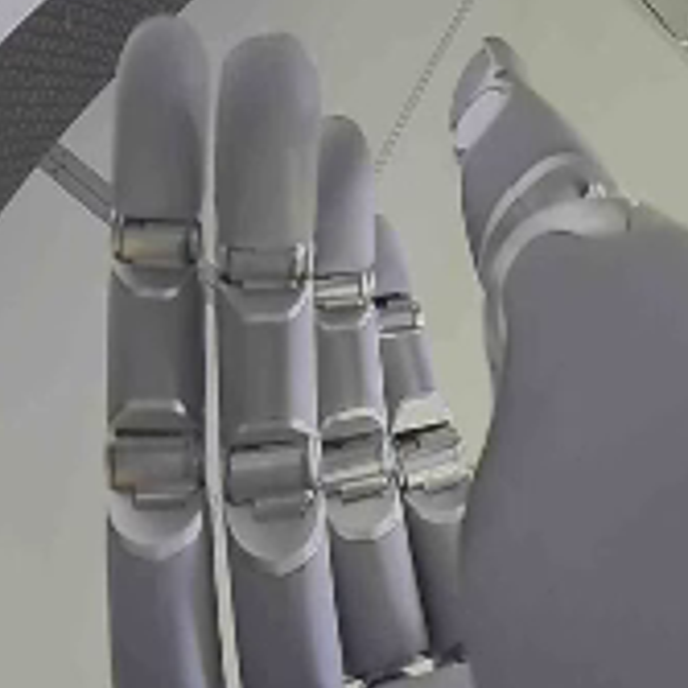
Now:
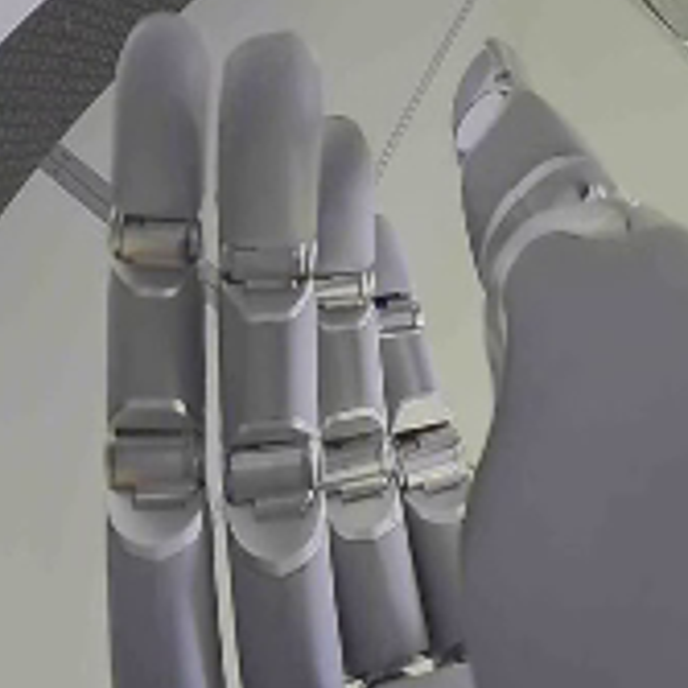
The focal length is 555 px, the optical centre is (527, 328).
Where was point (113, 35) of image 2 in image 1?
[113, 34]
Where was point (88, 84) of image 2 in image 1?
[88, 83]
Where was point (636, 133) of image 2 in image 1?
[634, 134]
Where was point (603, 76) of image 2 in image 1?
[601, 76]
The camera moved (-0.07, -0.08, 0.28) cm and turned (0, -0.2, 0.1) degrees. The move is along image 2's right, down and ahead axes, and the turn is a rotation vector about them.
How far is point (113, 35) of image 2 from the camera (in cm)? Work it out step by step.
Match in image 1: (113, 34)
Lens distortion: too large to triangulate
Depth by eye ≈ 27.8 cm
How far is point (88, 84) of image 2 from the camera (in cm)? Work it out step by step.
Match in image 1: (88, 83)
Lens distortion: too large to triangulate
Depth by eye ≈ 27.7 cm
